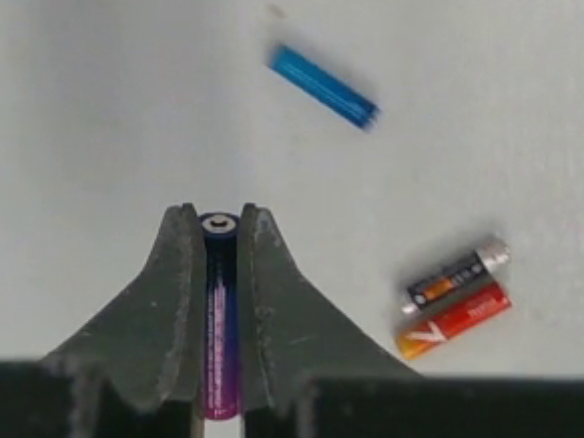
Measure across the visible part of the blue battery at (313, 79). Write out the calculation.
True size ≈ 4.3 cm
Opposite edges: (273, 53), (372, 118)
Apparent size = √((372 - 273)² + (118 - 53)²) = 118 px
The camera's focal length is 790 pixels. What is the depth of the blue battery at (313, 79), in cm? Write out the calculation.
Distance = focal length × true size / apparent size = 790 × 4.3 / 118 = 28.8 cm
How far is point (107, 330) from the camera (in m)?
0.089
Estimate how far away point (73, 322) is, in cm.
31.9
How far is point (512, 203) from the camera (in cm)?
28.2
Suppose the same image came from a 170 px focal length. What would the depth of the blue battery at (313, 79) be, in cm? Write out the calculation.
Distance = focal length × true size / apparent size = 170 × 4.3 / 118 = 6.2 cm
